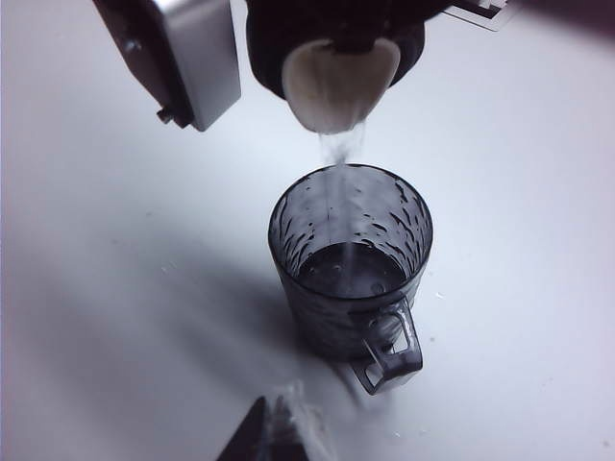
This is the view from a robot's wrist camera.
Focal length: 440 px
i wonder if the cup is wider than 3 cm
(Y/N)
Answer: Y
